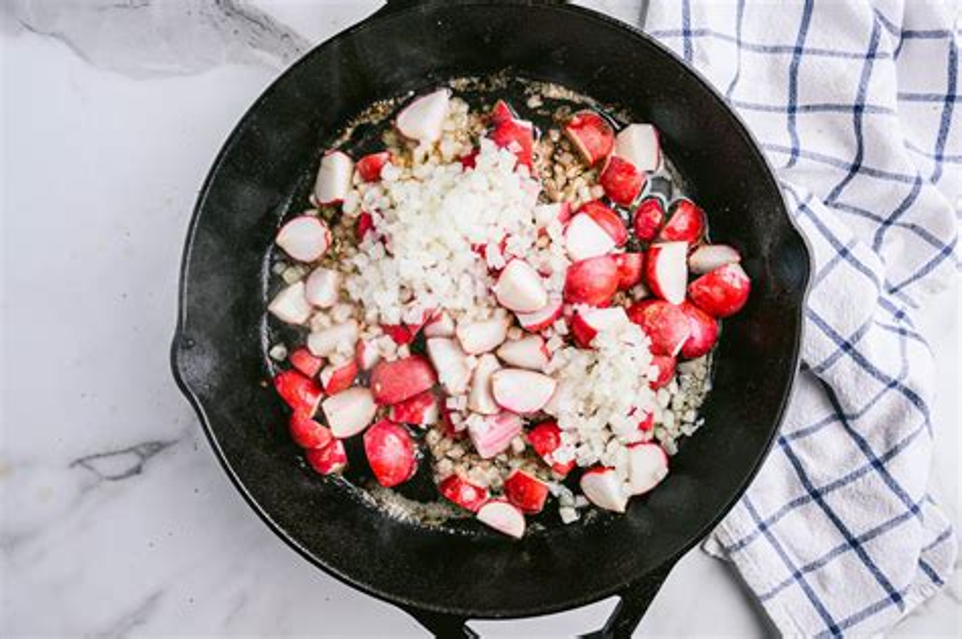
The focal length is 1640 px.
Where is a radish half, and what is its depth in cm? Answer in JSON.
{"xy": [668, 270], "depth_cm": 80.3}
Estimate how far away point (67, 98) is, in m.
0.849
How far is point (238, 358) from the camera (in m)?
0.841
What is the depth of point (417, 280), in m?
0.788
